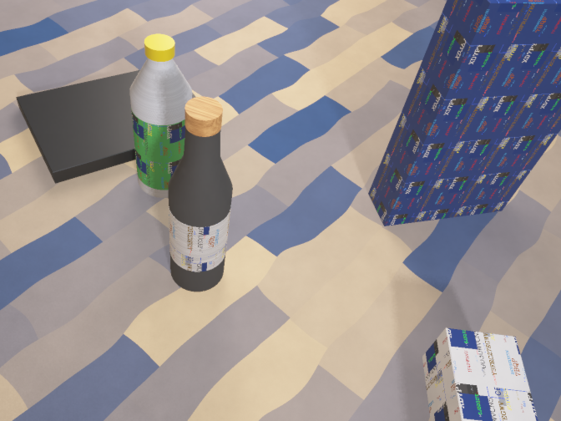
- The bottle seen at (199, 200) or point (161, 152): which one is farther away from the camera?
- Point (161, 152).
- Which has more distance from the camera: the box seen at (493, 101) or point (40, 139)?
- Point (40, 139).
- What's the depth to point (415, 336)? I need it in millimeters.
- 571 millimeters.
